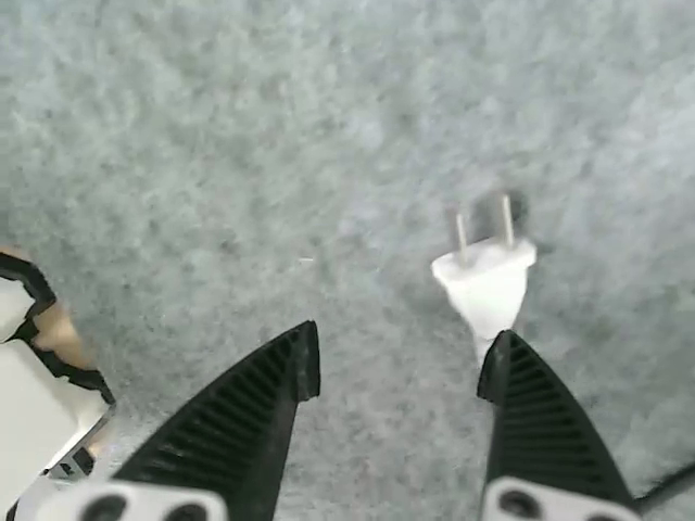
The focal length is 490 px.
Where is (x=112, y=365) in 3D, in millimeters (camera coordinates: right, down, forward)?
(-90, 43, 193)

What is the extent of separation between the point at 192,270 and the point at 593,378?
13.1 cm

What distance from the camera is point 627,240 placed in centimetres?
12.8

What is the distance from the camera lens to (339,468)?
20.0 cm

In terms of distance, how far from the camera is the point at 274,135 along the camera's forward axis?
5.16 inches

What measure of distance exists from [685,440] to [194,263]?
0.170 m

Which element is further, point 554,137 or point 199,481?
point 554,137

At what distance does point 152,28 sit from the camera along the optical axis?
0.124m

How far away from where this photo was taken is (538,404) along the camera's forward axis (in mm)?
99

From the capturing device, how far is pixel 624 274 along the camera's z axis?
5.24 inches

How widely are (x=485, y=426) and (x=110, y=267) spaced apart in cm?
14.0

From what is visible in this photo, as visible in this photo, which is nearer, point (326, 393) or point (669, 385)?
point (669, 385)

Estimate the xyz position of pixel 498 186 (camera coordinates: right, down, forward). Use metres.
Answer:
(0.040, -0.018, 0.127)

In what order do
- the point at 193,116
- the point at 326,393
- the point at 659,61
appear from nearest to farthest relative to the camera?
the point at 659,61
the point at 193,116
the point at 326,393

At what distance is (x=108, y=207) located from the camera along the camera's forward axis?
0.155 meters

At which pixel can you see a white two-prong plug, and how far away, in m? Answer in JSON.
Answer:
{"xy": [485, 279], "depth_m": 0.139}

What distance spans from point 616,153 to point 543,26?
0.035 metres

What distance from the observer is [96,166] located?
0.149 metres
